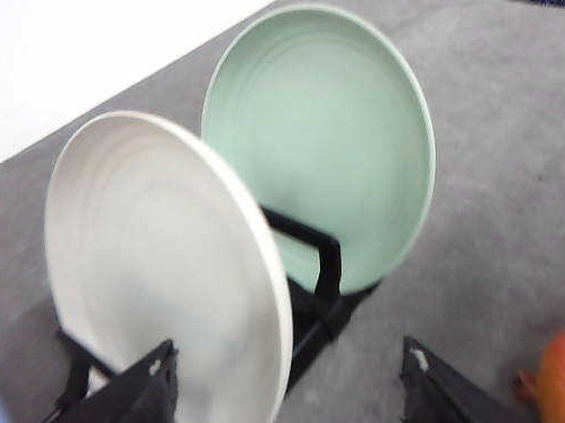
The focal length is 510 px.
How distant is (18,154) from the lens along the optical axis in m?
0.635

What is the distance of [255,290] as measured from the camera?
0.265 m

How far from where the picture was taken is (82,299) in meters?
0.363

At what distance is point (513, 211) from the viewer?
0.448 m

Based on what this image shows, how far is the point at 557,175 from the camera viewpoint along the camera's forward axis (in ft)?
1.554

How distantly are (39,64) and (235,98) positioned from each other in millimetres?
327

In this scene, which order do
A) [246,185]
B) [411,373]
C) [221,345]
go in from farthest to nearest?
[246,185]
[221,345]
[411,373]

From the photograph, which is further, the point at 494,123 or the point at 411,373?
the point at 494,123

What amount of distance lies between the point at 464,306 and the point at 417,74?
0.369 meters

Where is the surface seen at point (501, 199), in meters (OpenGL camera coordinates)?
(0.198, 0.011, -0.463)

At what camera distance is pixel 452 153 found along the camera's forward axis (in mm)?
522

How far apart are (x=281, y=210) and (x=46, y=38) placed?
0.391 meters

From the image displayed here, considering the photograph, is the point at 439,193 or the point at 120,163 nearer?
the point at 120,163

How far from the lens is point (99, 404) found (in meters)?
0.092

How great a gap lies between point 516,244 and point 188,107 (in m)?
0.431

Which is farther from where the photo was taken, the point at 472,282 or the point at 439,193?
the point at 439,193

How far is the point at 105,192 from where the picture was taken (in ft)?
1.109

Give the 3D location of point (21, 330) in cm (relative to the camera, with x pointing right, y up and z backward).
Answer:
(-21.4, -9.8, -42.1)

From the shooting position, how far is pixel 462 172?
0.498 metres

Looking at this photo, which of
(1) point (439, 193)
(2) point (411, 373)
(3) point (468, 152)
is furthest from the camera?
(3) point (468, 152)

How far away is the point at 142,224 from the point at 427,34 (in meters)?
0.572

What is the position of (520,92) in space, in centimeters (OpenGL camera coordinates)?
(27.2, 13.6, -58.9)

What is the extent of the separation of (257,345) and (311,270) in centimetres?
12.6
